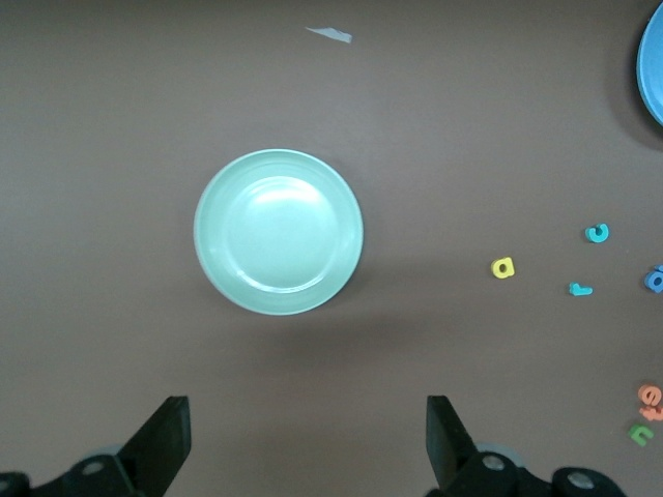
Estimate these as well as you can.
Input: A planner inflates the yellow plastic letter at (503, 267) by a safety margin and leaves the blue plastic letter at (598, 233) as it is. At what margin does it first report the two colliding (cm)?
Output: 9.7cm
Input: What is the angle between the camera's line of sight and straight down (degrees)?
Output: 6°
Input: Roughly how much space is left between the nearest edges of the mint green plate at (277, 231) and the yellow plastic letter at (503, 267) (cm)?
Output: 16.8cm
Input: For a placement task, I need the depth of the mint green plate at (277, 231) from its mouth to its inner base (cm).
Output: 2.0cm
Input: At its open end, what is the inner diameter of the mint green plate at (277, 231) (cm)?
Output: 18.7cm
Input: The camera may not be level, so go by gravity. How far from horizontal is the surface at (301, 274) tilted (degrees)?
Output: 2°
